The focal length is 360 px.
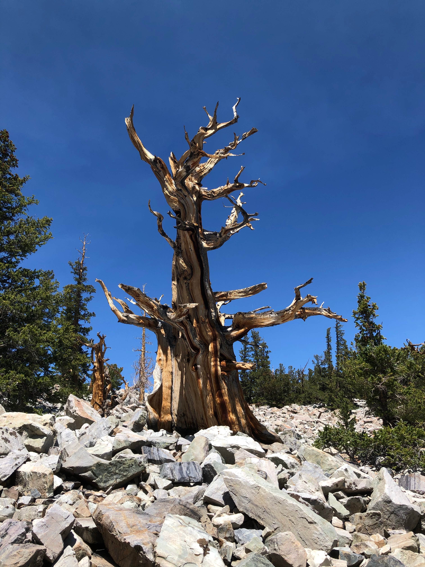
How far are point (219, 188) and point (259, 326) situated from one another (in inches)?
127

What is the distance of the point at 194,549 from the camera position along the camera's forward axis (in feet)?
8.52

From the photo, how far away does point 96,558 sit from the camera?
9.09 feet

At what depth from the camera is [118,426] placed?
18.7 feet

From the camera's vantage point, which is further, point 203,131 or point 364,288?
point 364,288

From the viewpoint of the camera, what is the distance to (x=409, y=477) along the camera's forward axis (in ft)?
17.9

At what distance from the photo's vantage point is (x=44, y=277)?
20953 mm

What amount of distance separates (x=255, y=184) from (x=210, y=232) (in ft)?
5.00

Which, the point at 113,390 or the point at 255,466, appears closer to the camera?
the point at 255,466

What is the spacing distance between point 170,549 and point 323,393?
21.6 m

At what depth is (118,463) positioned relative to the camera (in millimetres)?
3904

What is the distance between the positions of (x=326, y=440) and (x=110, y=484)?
17.4 ft

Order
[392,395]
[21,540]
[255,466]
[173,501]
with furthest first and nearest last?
1. [392,395]
2. [255,466]
3. [173,501]
4. [21,540]

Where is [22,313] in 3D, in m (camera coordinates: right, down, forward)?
(-7.12, 1.11, 13.44)

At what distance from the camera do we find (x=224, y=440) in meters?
5.08

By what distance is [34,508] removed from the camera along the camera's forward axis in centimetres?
305

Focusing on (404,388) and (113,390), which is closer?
(404,388)

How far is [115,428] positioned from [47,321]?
11012 mm

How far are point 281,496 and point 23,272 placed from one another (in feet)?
46.7

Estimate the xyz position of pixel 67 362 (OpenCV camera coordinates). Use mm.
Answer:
(-6006, 3287, 14875)

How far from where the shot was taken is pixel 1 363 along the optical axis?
12977 mm

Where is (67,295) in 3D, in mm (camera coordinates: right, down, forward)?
(-8476, 676, 20891)

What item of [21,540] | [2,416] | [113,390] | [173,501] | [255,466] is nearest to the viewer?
[21,540]
